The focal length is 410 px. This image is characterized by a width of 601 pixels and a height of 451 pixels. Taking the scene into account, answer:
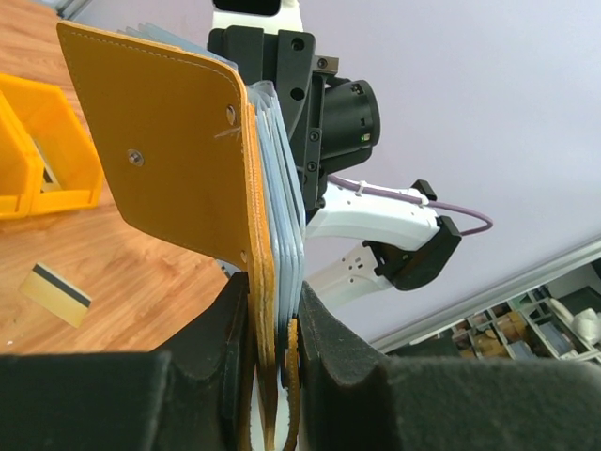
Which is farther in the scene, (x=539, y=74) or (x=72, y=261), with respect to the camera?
(x=539, y=74)

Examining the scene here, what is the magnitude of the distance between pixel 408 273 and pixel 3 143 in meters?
0.517

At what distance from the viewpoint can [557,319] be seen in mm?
5307

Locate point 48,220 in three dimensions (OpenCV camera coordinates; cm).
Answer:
(-35.0, -0.7, 54.0)

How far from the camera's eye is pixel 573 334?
16.251 feet

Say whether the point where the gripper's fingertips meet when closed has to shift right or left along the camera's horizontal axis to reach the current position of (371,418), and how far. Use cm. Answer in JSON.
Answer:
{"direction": "right", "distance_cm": 1.6}

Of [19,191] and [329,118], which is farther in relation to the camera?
[19,191]

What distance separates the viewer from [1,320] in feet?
1.369

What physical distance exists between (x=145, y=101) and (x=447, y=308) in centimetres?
86.6

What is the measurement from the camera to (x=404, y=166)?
33.03 inches

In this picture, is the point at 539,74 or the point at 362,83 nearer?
the point at 362,83

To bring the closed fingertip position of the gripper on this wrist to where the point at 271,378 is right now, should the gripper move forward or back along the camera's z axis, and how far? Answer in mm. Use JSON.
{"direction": "back", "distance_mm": 40}

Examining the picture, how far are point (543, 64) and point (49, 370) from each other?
90.4cm

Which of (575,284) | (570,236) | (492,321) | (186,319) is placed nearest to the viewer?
(186,319)

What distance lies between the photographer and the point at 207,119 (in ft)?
0.436

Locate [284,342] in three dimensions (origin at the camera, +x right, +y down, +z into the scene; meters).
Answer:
(-0.005, 0.032, 0.112)

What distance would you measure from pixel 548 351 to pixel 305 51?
19.496 feet

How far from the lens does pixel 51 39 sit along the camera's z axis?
2.501 feet

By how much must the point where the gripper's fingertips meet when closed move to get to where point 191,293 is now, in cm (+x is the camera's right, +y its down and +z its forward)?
(-19.4, 10.6, 59.0)

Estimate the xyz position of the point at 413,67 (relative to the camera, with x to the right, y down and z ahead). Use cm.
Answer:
(21.6, -30.4, 79.3)

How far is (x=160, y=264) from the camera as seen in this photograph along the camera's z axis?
70.4 cm

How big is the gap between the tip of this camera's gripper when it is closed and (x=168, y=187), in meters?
0.055

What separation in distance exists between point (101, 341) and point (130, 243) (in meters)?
0.193

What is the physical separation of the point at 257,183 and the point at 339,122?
0.216m

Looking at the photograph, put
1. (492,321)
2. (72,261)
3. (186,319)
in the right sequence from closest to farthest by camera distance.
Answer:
(72,261)
(186,319)
(492,321)

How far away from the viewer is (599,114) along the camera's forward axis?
0.754 m

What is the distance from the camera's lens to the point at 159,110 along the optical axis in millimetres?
137
